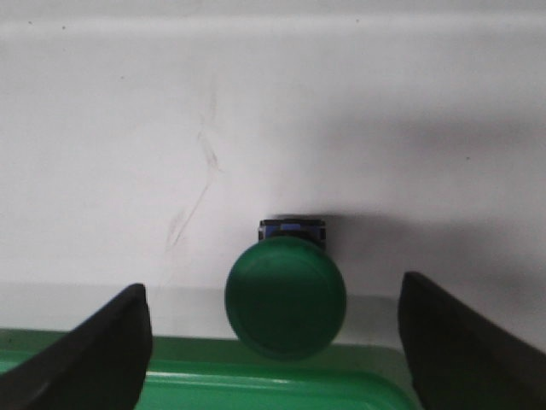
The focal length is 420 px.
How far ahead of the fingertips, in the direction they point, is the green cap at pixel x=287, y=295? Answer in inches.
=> 0.6 inches or so.
